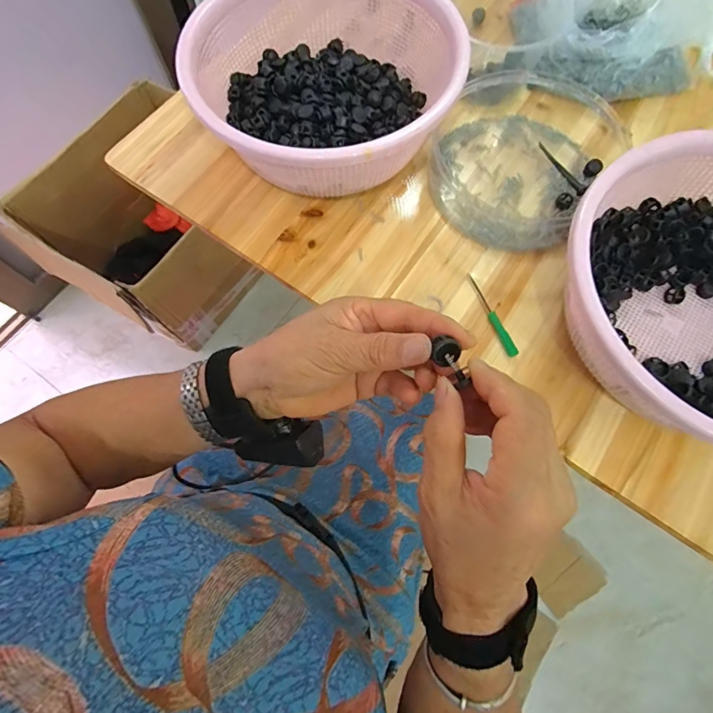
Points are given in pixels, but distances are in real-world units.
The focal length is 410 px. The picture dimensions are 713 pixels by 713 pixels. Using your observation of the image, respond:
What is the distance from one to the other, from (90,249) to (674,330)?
1364mm

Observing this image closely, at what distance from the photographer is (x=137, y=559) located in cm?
21.0

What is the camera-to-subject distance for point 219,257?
3.336 ft

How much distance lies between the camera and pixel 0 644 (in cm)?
15.2

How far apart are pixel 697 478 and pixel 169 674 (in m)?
0.426

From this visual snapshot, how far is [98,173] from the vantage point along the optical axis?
1055 mm

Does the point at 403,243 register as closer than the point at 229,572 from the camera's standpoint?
No

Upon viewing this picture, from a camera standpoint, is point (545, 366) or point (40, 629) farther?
point (545, 366)

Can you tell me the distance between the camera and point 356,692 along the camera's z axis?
226mm

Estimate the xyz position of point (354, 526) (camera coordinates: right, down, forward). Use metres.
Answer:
(-0.002, 0.225, 0.539)

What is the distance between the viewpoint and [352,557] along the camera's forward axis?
0.475m

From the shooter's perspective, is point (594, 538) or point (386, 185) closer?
point (386, 185)

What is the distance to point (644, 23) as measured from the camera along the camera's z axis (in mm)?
461

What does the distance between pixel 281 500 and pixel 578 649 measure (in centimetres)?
100.3

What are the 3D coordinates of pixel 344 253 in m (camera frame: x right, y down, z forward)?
(-0.013, -0.112, 0.443)

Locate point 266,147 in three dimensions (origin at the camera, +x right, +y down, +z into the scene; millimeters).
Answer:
(-79, -182, 356)

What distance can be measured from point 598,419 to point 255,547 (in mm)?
320

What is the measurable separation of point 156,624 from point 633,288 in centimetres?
47.4

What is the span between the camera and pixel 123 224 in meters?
1.214

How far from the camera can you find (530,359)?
39.9cm

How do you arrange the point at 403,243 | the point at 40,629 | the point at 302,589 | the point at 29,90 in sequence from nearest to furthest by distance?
1. the point at 40,629
2. the point at 302,589
3. the point at 403,243
4. the point at 29,90

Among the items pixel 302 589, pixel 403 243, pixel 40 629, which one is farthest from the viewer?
pixel 403 243

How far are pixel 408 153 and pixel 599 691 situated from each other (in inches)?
50.49
